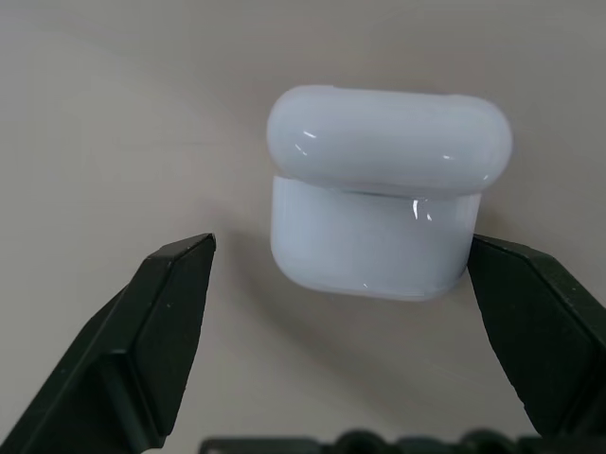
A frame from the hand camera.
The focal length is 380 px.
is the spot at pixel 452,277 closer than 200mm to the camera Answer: Yes.
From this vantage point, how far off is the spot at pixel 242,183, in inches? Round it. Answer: Estimated at 4in.
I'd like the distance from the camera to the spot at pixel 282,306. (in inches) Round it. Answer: Estimated at 4in.
